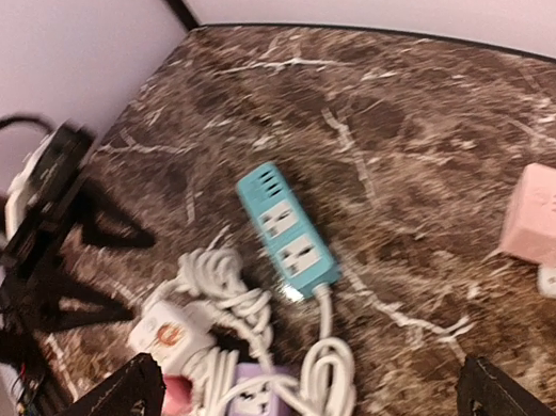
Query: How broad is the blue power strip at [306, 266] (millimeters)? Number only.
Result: 51
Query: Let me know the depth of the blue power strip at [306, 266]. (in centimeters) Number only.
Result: 34.2
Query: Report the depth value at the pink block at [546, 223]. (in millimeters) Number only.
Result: 235
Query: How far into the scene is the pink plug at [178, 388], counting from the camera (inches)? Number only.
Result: 11.8
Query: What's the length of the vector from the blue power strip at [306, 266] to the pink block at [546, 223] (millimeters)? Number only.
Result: 215
